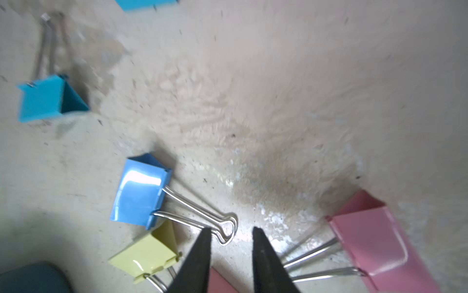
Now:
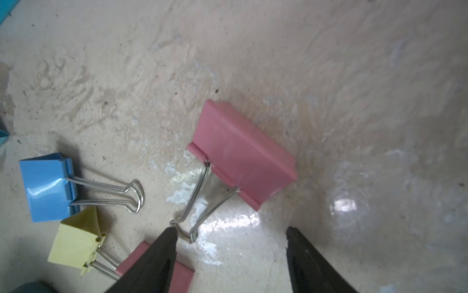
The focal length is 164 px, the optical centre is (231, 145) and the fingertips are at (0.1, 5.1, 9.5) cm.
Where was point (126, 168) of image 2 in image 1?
[228, 199]
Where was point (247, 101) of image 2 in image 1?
[383, 196]
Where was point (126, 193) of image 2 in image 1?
[220, 223]
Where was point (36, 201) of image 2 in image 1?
[125, 199]
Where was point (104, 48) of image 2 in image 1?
[256, 90]
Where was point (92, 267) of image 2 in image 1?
[149, 280]
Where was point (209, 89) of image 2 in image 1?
[351, 172]
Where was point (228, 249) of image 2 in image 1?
out of view
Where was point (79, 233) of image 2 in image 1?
[160, 248]
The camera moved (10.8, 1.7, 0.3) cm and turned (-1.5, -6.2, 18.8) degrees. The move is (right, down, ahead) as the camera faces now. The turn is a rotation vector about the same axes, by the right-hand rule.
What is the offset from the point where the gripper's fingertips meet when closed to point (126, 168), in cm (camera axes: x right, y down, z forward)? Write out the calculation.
Same point in image 1: (228, 199)
Lens distortion: small
With the camera's turn undone = (228, 199) rotated by (1.5, 6.2, -18.8) degrees = (262, 190)
Disparity in x = 262 - 126 = 136 px
Pixels from centre = 262 - 231 = 31 px
Depth = (focal length × move right - pixels from centre × move ahead) / disparity = (164 × 10.8 - 31 × 0.3) / 136 = (1771.2 - 9.3) / 136 = 1761.9 / 136 = 13.0 cm
Right of the camera = (x - centre x) × depth / focal length = (126 - 231) × 13.0 / 164 = -8.3 cm
Down from the camera = (y - centre y) × depth / focal length = (168 - 145) × 13.0 / 164 = 1.8 cm
From the fingertips = (right, down, depth) - fingertips = (-8.3, 1.8, 13.0) - (0.1, 5.1, 9.5) = (-8.4, -3.3, 3.5) cm
Between the fingers? no
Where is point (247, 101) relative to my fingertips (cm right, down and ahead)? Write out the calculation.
Same point in image 1: (383, 196)
Lens distortion: small
With the camera's turn undone = (383, 196) rotated by (1.5, 6.2, -18.8) degrees = (428, 137)
Disparity in x = 428 - 247 = 181 px
Pixels from centre = 428 - 231 = 197 px
Depth = (focal length × move right - pixels from centre × move ahead) / disparity = (164 × 10.8 - 197 × 0.3) / 181 = (1771.2 - 59.1) / 181 = 1712.1 / 181 = 9.5 cm
Right of the camera = (x - centre x) × depth / focal length = (247 - 231) × 9.5 / 164 = 0.9 cm
Down from the camera = (y - centre y) × depth / focal length = (101 - 145) × 9.5 / 164 = -2.5 cm
From the fingertips = (right, down, depth) - fingertips = (0.9, -2.5, 9.5) - (0.1, 5.1, 9.5) = (0.8, -7.6, 0.0) cm
Between the fingers? no
